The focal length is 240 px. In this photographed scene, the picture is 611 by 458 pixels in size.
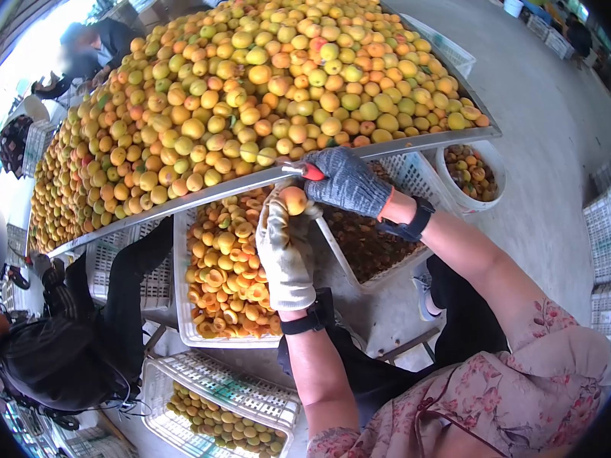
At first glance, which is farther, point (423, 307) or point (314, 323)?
point (423, 307)

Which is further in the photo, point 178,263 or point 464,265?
point 178,263

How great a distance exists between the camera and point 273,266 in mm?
283

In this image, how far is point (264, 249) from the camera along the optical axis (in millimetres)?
284

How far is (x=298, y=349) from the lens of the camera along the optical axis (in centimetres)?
29.6

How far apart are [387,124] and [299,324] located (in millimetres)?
422

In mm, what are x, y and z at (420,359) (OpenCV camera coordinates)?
(409, 466, 666)

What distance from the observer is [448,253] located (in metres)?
0.27

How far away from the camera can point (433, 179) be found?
56.8 centimetres

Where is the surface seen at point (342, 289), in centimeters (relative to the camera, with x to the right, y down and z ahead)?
(12.9, 21.3, 79.6)

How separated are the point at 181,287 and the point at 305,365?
0.47 meters

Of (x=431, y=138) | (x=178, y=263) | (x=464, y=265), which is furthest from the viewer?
(x=178, y=263)

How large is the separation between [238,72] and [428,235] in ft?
1.63

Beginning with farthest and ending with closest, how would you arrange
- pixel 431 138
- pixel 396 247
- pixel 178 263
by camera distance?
pixel 396 247 → pixel 178 263 → pixel 431 138

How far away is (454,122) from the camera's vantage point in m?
0.39

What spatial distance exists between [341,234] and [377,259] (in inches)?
5.74

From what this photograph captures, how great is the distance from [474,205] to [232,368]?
97.2 centimetres

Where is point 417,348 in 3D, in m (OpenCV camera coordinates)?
(0.388, 0.418, 0.667)

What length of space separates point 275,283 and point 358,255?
1.675ft

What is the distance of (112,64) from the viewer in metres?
0.73

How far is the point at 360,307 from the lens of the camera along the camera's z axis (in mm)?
767

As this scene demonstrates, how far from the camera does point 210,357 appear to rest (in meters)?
0.77
